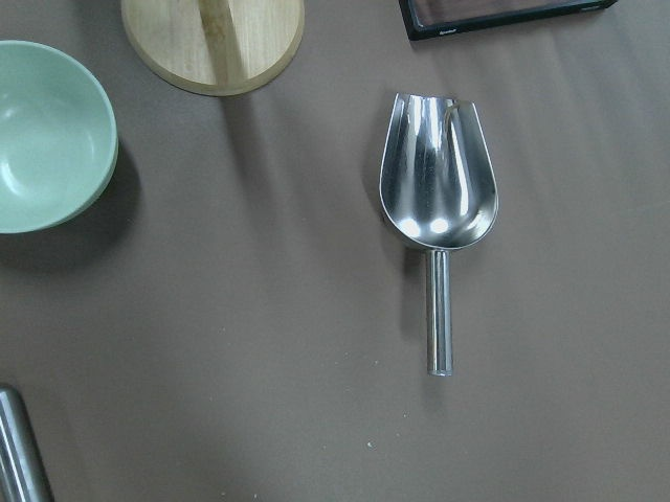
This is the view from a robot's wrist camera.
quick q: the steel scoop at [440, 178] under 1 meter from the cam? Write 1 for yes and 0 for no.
1
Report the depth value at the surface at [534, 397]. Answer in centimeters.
The surface at [534, 397] sits about 41.6 centimeters away.
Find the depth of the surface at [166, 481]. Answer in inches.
Depth: 14.5 inches.
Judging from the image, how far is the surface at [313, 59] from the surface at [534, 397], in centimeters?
Roughly 34.9 centimeters in a straight line.
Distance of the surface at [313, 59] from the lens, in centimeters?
It's about 42.0 centimeters away.
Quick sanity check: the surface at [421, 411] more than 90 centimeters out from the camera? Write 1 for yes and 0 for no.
0
